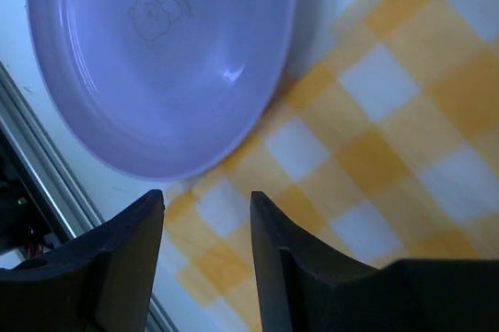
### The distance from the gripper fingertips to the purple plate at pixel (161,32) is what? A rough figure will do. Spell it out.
five inches

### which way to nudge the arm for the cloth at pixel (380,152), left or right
right

